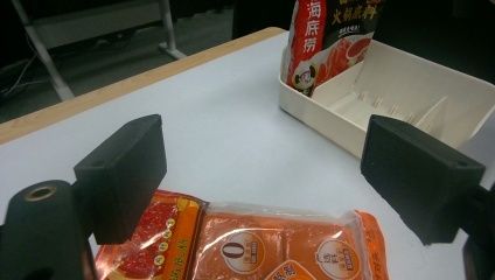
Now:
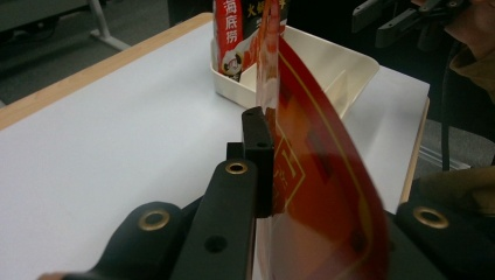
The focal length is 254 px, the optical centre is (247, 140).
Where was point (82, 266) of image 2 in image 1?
out of view
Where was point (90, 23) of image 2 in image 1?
[160, 37]
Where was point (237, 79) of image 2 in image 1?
[308, 95]
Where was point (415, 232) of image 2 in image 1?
on the gripper
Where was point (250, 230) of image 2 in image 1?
on the gripper
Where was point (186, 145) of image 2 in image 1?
[241, 162]
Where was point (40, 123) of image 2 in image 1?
[96, 118]
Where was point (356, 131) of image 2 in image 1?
hidden
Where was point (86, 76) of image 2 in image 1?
[148, 77]
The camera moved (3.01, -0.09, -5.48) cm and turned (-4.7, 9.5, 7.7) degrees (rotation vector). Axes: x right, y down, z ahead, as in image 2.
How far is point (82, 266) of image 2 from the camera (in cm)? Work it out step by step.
Match in image 1: out of view, so can't triangulate
Depth by eye ~ 24.9 cm
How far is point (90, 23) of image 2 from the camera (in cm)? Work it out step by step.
Match in image 1: (160, 37)
Lens distortion: small
With the camera's turn undone = (160, 37) rotated by (4.7, -9.5, -7.7) degrees = (89, 19)
Parallax in y = 19 - 23 = -4 px, too small to triangulate
Depth by eye ~ 189.2 cm
